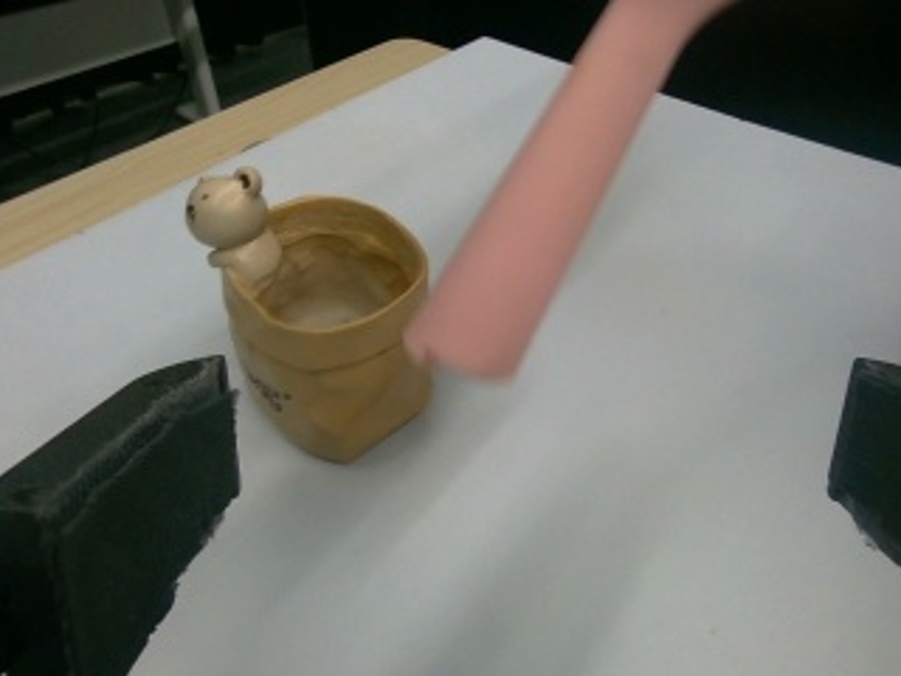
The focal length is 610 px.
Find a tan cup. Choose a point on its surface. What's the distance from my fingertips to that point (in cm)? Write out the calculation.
Where the fingertips would meet: pixel (534, 372), depth ≈ 11.2 cm
Tan cup: pixel (339, 387), depth ≈ 21.1 cm
Forward = object depth - fingertip depth = 21.1 - 11.2 = 9.9 cm
Right of the fingertips ≈ -5.8 cm
Down from the fingertips ≈ 1.1 cm
Straight-line distance = sqrt(forward^2 + right^2 + down^2) = sqrt(9.9^2 + (-5.8)^2 + 1.1^2) = 11.5 cm
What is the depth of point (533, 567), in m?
0.220
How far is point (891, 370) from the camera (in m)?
0.075
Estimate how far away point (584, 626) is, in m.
0.206
